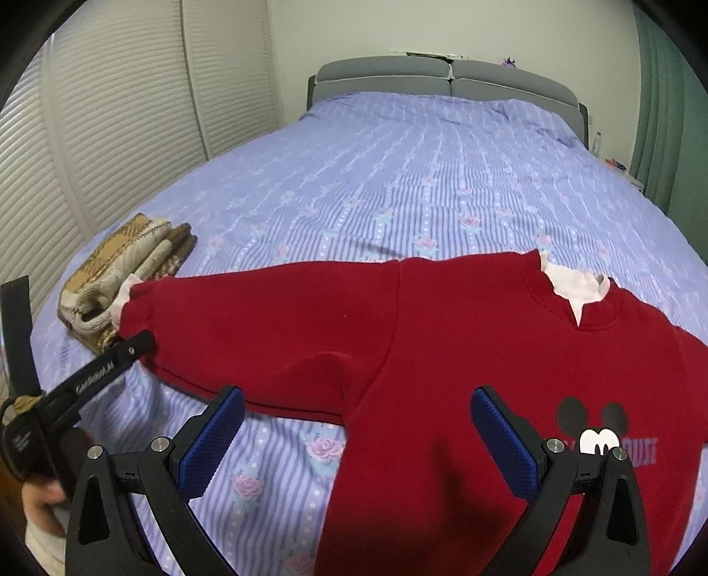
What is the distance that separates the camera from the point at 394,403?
160 mm

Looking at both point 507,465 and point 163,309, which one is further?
point 163,309

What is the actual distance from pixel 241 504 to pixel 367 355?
140mm

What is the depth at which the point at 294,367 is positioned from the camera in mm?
179

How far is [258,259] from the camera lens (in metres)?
0.286

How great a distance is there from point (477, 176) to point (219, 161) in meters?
0.788

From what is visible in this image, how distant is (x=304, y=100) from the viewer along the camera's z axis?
5.711ft

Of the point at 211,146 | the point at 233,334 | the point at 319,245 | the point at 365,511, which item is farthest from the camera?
the point at 211,146

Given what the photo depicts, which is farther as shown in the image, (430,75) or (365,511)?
(430,75)

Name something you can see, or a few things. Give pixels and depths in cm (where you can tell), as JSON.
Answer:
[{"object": "bed", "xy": [398, 177], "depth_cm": 40.2}, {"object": "louvred doors", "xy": [110, 124]}, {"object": "headboard", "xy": [442, 79], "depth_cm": 118.3}]

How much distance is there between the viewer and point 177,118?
1.009 meters

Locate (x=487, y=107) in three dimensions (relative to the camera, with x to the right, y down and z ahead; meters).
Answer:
(0.657, -1.003, 1.001)

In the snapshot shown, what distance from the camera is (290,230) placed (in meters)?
0.315

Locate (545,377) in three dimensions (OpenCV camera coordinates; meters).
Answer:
(0.138, 0.053, 0.163)

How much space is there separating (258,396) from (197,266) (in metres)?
0.205

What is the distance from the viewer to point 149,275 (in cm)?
25.2

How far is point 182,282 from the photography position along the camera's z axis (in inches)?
9.76

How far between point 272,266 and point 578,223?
428mm
